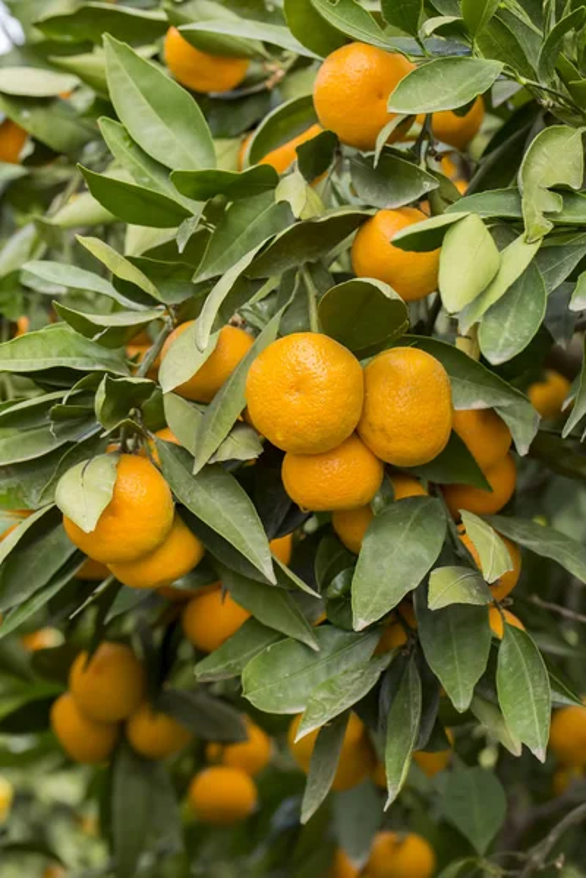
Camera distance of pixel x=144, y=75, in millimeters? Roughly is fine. 1001 millimeters
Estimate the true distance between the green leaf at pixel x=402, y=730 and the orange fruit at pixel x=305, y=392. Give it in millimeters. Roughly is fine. 194 millimeters
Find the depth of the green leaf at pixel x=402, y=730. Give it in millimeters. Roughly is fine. 912 millimeters
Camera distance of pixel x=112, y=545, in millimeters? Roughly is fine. 899 millimeters
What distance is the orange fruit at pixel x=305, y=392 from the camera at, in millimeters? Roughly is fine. 840 millimeters
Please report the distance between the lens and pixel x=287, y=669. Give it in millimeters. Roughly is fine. 940 millimeters
